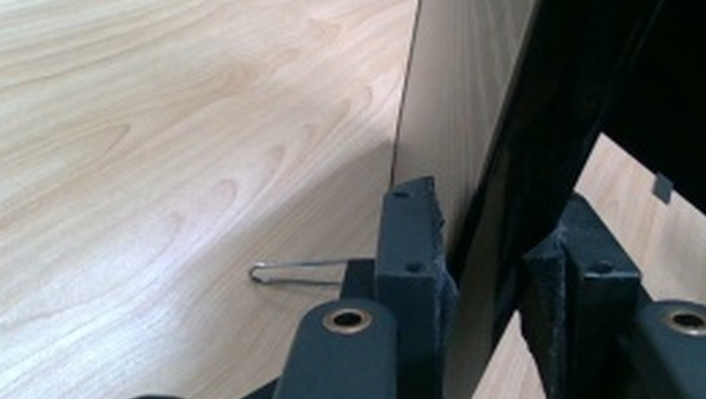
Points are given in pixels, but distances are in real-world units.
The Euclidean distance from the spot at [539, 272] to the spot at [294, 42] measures 41.8 cm.
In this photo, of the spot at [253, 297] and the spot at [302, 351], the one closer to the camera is the spot at [302, 351].
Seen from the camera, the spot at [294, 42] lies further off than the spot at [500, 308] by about 38.3 cm.
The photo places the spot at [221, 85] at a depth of 40.6 cm.
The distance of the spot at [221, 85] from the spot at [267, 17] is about 10.1 cm.
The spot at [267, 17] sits 47.8 cm from the camera.
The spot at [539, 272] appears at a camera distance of 8.3 cm.
